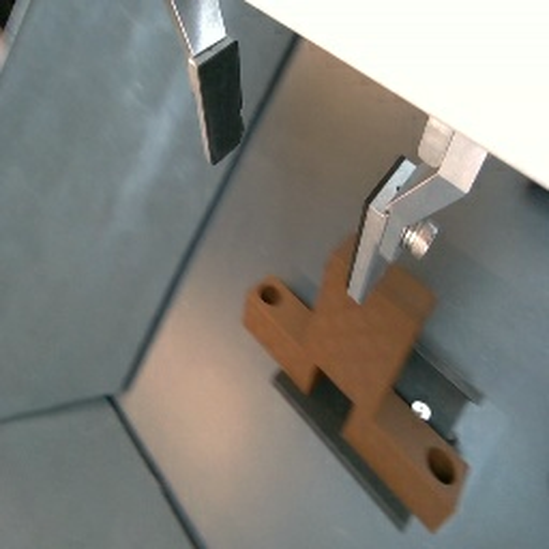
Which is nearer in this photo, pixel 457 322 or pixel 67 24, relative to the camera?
pixel 457 322

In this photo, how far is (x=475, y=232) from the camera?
0.843ft

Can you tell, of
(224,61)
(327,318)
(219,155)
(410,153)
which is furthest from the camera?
(410,153)

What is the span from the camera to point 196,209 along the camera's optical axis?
1.152 feet

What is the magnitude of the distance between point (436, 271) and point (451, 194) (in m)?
0.188

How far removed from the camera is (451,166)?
0.091 meters

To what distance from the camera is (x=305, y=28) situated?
0.082 metres

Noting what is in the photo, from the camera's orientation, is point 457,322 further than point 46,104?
No

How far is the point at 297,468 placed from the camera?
0.288m

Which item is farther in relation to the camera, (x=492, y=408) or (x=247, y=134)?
(x=247, y=134)

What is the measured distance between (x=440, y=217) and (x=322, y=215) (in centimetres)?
9.8

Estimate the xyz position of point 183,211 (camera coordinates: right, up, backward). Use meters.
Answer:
(-0.089, 0.049, -0.349)

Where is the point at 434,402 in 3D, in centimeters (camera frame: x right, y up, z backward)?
(12.3, -7.1, -24.7)

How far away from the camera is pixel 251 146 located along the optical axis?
0.351 metres

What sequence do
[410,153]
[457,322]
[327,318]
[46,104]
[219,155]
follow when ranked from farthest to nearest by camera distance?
[46,104] → [410,153] → [457,322] → [327,318] → [219,155]

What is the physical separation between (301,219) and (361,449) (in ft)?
0.520

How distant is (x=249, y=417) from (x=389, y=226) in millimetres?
236

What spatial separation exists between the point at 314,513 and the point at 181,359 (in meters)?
0.171

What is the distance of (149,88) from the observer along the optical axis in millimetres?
319

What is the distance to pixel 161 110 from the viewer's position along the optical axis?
32.5 cm

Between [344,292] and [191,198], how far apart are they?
20.2 cm

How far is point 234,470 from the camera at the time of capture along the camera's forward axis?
0.310 metres

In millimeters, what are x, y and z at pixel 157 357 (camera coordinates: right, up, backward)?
(-121, -68, -365)
